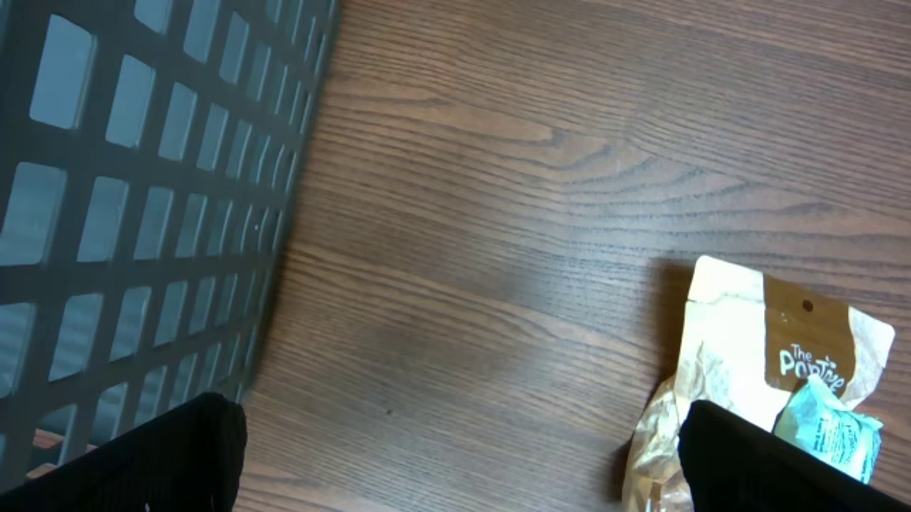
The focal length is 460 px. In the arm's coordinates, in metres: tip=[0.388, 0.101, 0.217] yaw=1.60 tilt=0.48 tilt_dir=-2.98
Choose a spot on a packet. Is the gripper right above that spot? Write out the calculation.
Packet: pixel (833, 433)
Spot straight below the gripper: (477, 312)
Error right in the picture ≈ 0.186 m
Error up in the picture ≈ -0.053 m
Picture right, in the arm's axes = (cos(yaw), sin(yaw)) = (cos(1.60), sin(1.60)) = (-0.029, 1.000)
Picture up, in the arm's axes = (-sin(yaw), cos(yaw)) = (-1.000, -0.029)
Move = error right * picture right + error up * picture up = 0.186 * (-0.029, 1.000) + (-0.053) * (-1.000, -0.029) = (0.048, 0.188) m
New position = tip + move = (0.388, 0.101) + (0.048, 0.188) = (0.436, 0.289) m
Distance to move = sqrt(0.048^2 + 0.188^2) = 0.194 m
Lined up (within 0.02 m)? 0.194 >= 0.02, so no
